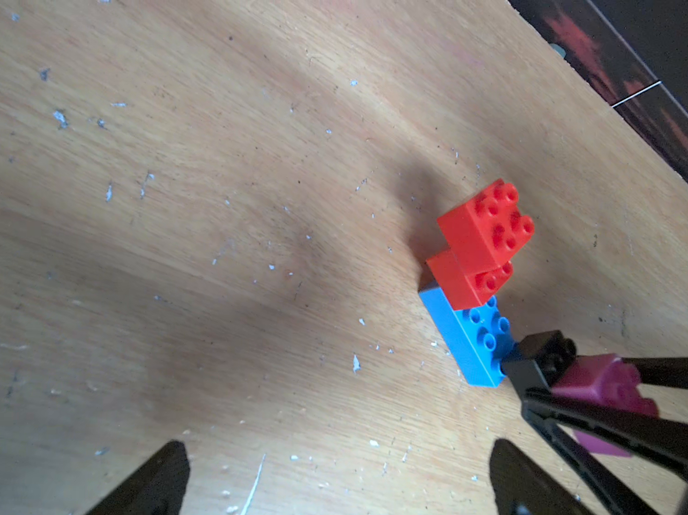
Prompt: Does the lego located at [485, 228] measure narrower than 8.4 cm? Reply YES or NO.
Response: YES

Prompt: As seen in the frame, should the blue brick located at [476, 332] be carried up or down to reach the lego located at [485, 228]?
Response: Up

